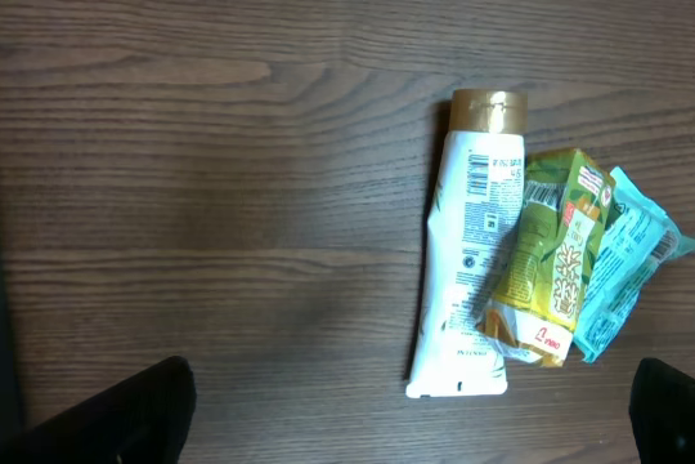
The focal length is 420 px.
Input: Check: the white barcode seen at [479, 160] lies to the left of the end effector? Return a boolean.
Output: false
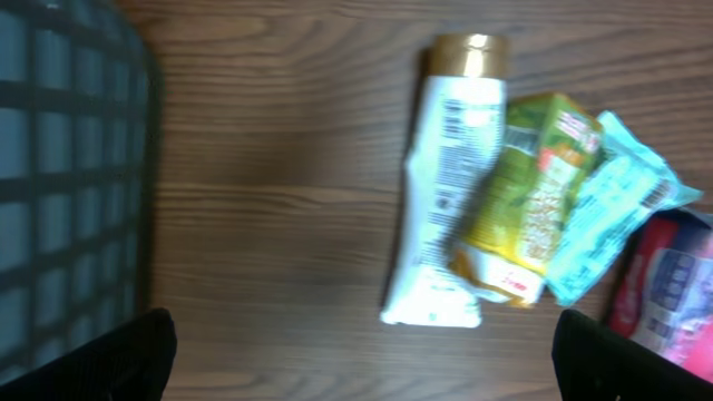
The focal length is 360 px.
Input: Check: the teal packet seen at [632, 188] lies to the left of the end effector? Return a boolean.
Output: false
